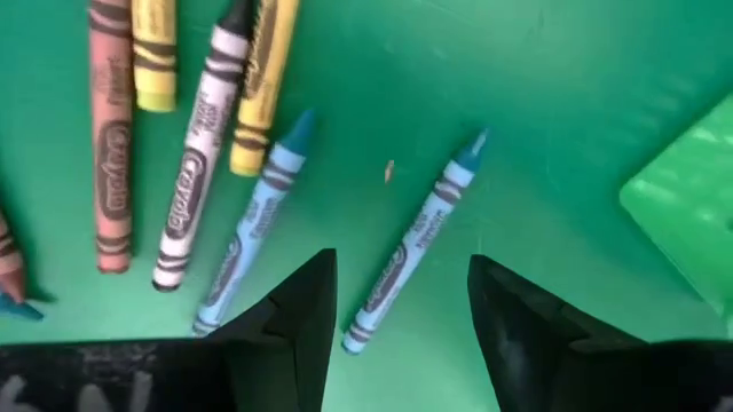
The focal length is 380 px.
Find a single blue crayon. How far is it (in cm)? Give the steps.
Location: (415, 254)
Edge pixels: (346, 351), (486, 130)
Span in the image = √((486 - 346)² + (351 - 130)²) = 262 px
Real span ≈ 8.6 cm
Depth = focal length · real span / span in the image = 380 · 8.6 / 262 = 12.5 cm
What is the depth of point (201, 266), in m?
0.118
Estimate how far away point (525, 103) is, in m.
0.102
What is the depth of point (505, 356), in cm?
8.2
